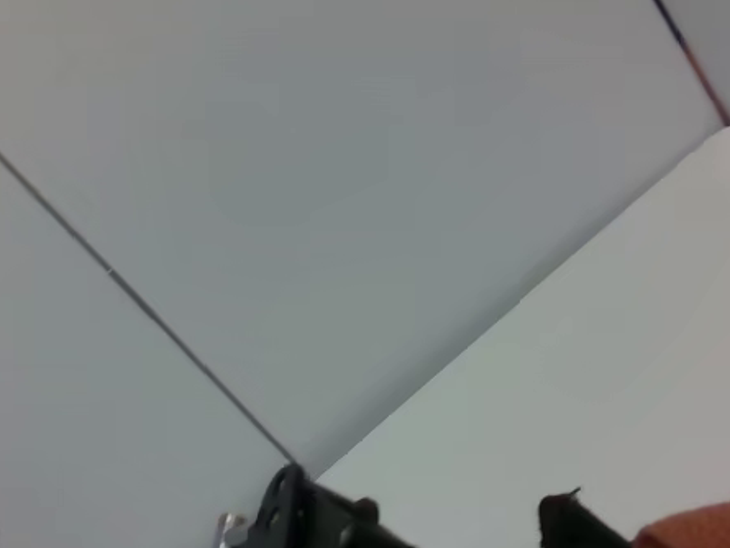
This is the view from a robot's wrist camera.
farther from camera: the spot at [419, 535] or the spot at [365, 450]?
A) the spot at [419, 535]
B) the spot at [365, 450]
B
Is the spot at [530, 25] in excess of 0.98 metres from the lens?
A) Yes
B) No
B
Give me the depth of the spot at [389, 516].
A) 1.006 metres
B) 0.626 metres
B
Now find how far the spot at [530, 25] is from the spot at [693, 235].
A) 0.175 metres
B) 0.059 metres
C) 0.102 metres
D) 0.034 metres
A
how far is it the spot at [419, 535] to the spot at [365, 450]
A) 0.116 metres
B) 0.254 metres
A
